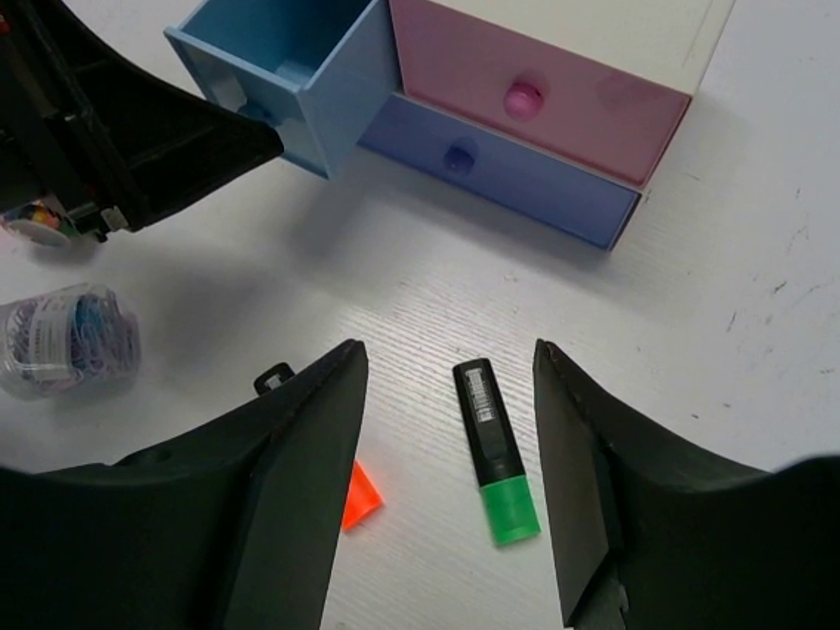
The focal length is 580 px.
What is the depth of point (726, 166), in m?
0.422
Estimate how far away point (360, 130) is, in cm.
32.0
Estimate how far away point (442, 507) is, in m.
0.332
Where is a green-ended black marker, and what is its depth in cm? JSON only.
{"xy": [497, 463], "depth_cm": 32.7}
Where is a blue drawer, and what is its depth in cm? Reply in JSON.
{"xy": [287, 46], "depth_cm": 33.3}
